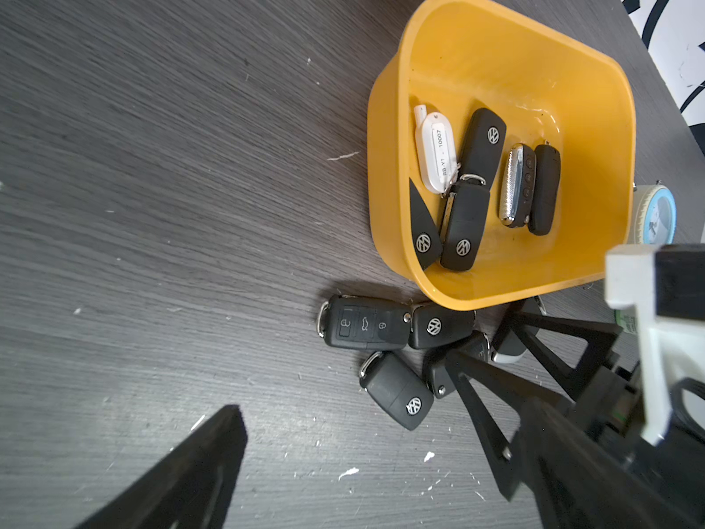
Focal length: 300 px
[request] Which object lies further away from the lens, the stored keys at (463, 220) or the point at (93, 389)?
[reply] stored keys at (463, 220)
[request] quick q: the point at (470, 463) farther from cam than the white tag at (436, 151)? True or false?
[reply] True.
[request] Could you work out the distance between the point at (373, 157) and the table at (131, 182) (centimetres)? Just the number.
[reply] 12.9
